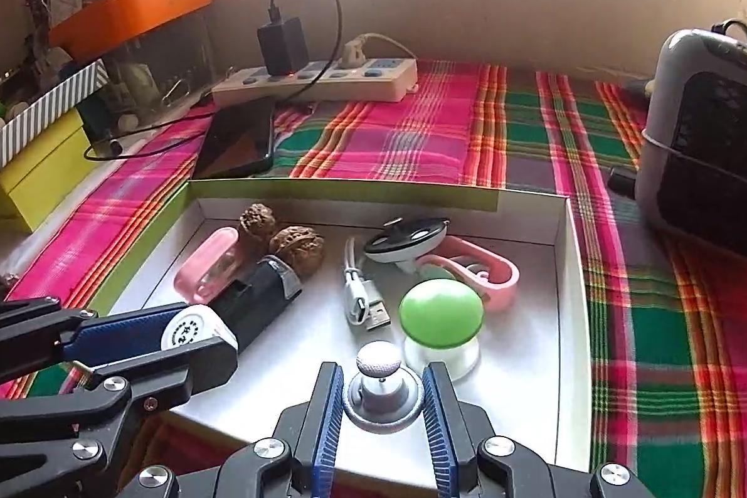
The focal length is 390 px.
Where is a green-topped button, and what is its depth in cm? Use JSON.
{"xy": [441, 313], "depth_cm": 14.7}
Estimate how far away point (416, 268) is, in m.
0.196
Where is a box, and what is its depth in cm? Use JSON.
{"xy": [529, 378], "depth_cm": 15.5}
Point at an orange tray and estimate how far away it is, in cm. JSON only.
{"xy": [145, 4], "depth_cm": 34.2}
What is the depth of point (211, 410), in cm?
16.3
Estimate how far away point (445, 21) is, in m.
0.416
